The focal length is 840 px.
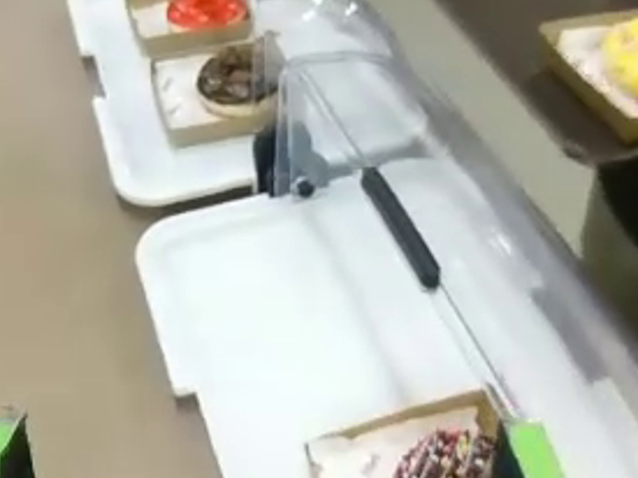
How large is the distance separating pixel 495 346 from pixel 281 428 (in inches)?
6.98

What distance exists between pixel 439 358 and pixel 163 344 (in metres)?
0.21

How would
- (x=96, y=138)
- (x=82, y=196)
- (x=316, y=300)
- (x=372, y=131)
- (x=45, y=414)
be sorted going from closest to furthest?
(x=372, y=131)
(x=45, y=414)
(x=316, y=300)
(x=82, y=196)
(x=96, y=138)

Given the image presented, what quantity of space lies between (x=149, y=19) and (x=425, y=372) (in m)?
0.59

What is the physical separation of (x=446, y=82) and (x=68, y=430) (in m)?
2.00

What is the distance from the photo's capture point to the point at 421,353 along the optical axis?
25.45 inches

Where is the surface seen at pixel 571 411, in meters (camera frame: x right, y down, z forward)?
(0.187, 0.126, 0.592)

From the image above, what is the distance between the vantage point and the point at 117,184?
29.84 inches

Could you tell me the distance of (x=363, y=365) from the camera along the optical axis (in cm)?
63.8

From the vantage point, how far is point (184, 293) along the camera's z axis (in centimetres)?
68.6

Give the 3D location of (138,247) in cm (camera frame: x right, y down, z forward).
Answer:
(-15.2, 0.7, 70.0)

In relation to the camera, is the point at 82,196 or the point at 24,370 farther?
the point at 82,196

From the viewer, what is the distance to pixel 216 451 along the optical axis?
57.2cm

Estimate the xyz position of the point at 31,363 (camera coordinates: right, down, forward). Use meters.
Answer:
(-0.228, 0.101, 0.642)

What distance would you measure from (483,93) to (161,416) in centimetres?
195.5

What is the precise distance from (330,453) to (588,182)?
172.1 centimetres

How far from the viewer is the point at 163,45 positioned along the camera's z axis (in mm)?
923

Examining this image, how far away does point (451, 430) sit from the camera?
57.3 centimetres

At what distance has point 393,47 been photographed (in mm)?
682

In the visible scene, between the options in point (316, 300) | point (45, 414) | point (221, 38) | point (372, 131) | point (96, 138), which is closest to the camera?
point (372, 131)

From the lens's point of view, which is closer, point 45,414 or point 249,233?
point 45,414

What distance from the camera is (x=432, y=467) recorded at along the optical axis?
0.54 metres
